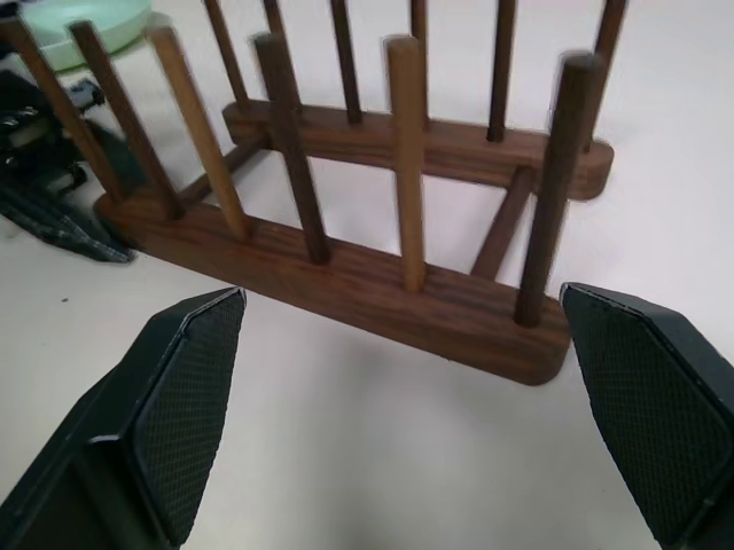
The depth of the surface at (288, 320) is 7 in.
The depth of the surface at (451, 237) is 8 in.
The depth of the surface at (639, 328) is 3 in.
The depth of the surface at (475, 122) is 10 in.
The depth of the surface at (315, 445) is 5 in.
